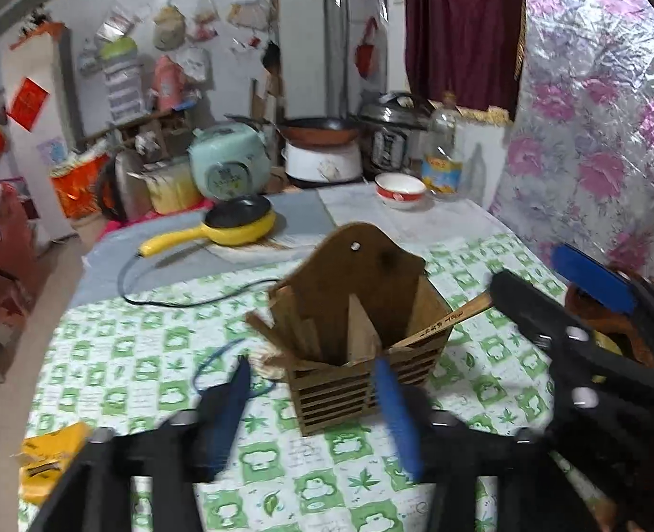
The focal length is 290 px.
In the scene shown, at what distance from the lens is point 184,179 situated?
0.727 m

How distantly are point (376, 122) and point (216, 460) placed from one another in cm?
88.5

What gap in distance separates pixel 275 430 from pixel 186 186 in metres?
0.704

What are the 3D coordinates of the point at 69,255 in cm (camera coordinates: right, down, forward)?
(-184.0, -12.3, 149.7)

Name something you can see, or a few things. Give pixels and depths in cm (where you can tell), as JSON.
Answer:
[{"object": "yellow packet", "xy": [51, 460]}, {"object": "green-patterned tablecloth", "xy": [295, 497], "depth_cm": 21.4}, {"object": "brown wooden utensil holder", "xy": [352, 340], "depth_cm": 25.0}]

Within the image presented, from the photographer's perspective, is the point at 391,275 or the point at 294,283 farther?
the point at 391,275

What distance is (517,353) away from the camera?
0.339 metres

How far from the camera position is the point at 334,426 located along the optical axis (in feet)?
0.916

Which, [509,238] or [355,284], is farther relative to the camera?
[509,238]

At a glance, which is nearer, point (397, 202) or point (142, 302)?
point (142, 302)

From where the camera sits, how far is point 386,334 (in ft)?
0.938

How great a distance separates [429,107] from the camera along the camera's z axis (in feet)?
2.611

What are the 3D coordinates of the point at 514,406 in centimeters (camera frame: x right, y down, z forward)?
(23.5, 16.7, 27.6)

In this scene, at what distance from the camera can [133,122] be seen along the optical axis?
1.395 metres

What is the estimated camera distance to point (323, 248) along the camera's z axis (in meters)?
0.220

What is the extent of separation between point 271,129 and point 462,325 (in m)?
0.753

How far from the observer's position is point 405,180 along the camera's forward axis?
697 millimetres

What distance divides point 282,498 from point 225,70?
2372 mm
